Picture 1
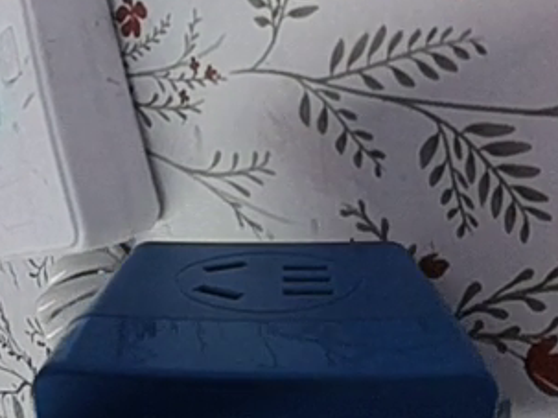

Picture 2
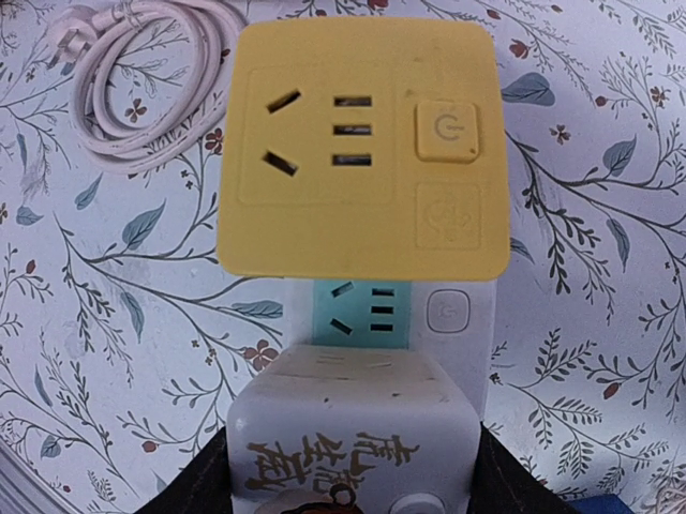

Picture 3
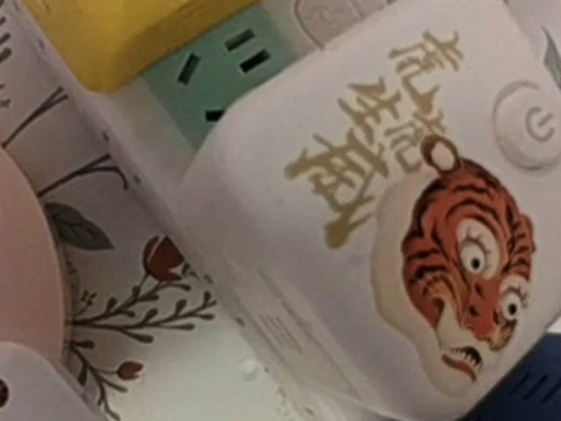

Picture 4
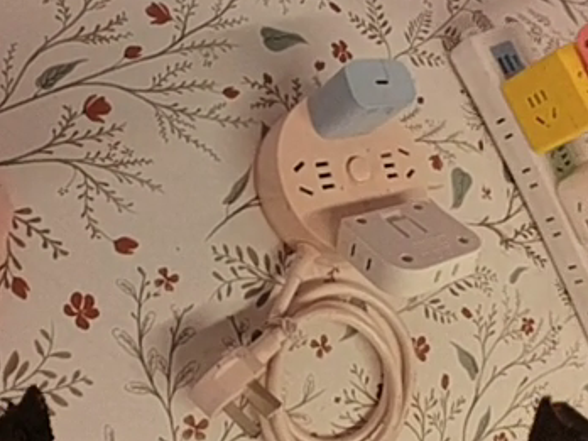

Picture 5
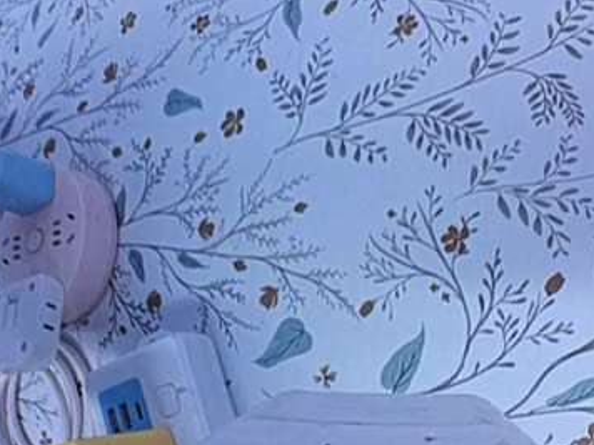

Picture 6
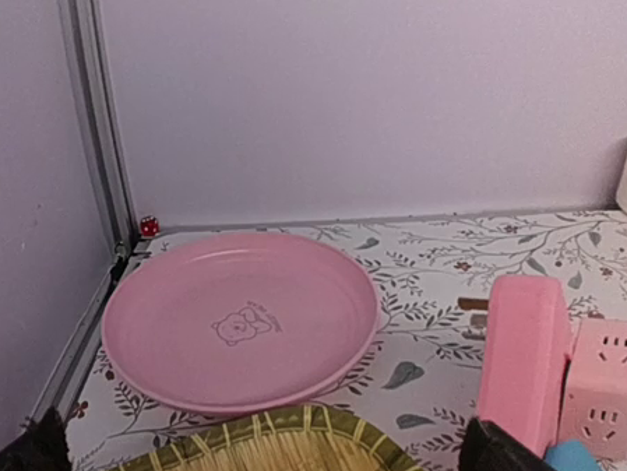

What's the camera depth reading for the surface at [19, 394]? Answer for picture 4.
Approx. 0.236 meters.
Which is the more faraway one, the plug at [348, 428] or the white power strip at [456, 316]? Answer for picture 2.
The white power strip.
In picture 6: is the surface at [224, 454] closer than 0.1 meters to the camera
Nope.
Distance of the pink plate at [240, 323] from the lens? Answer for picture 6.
Approx. 0.347 meters.
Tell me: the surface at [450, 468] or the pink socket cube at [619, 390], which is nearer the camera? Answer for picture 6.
The pink socket cube at [619, 390].
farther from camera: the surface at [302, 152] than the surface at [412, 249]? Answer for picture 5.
Yep.
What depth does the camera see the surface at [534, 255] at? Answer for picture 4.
Approx. 0.414 meters.
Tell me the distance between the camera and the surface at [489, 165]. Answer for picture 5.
Approx. 0.240 meters.
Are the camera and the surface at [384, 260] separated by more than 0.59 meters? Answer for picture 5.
Nope.
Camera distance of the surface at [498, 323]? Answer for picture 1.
Approx. 0.119 meters.
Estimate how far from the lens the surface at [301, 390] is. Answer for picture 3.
Approx. 0.156 meters.
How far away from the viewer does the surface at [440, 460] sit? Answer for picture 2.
Approx. 0.069 meters.
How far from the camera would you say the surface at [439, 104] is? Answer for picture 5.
Approx. 0.257 meters.
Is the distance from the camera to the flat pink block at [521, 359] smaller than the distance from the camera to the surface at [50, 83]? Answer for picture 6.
Yep.
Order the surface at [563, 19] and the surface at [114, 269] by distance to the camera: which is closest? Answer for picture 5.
The surface at [563, 19].
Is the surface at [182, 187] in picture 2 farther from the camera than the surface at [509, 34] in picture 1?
Yep.
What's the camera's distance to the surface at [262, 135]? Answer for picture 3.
Approx. 0.082 meters.
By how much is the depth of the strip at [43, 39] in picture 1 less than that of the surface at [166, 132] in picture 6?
0.314 meters.
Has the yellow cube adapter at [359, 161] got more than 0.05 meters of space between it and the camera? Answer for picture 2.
Yep.
